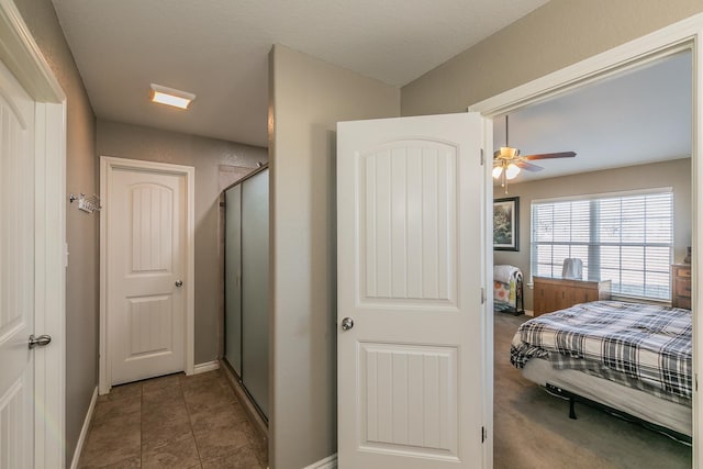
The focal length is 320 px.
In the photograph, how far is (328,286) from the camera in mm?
1846

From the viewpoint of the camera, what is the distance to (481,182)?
1592mm

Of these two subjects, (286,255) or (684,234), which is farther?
(684,234)

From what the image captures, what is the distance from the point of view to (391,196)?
164 centimetres

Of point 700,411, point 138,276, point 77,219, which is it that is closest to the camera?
point 700,411

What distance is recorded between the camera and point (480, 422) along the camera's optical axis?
1.58 m

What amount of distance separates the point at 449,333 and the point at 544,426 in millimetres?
1498

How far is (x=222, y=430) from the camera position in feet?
7.21

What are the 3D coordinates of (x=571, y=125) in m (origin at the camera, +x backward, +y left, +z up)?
(-3.04, -2.12, 1.05)

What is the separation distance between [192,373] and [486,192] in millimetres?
3084

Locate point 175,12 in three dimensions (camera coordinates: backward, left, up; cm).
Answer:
(-145, 81, 102)

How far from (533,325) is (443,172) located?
202 cm

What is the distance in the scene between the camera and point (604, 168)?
476 centimetres

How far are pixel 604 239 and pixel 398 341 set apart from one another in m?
4.90

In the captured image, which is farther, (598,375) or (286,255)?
(598,375)

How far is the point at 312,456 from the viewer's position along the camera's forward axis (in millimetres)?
1753

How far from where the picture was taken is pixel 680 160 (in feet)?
13.4

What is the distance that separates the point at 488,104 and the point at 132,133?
296 centimetres

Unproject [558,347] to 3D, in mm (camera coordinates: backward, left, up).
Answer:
(-2533, -1660, -907)

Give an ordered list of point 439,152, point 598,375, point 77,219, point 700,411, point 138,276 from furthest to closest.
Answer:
point 138,276 → point 598,375 → point 77,219 → point 439,152 → point 700,411

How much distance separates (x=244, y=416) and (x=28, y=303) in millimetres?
1601

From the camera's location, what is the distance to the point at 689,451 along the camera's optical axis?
2.04 meters

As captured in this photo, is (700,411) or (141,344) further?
(141,344)
